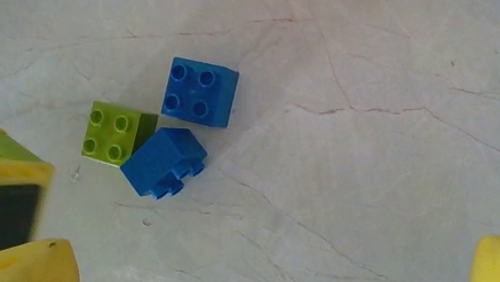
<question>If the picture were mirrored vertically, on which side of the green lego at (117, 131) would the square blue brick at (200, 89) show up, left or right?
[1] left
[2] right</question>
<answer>2</answer>
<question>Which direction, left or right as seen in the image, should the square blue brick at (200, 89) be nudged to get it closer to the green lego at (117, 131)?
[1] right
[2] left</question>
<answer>2</answer>
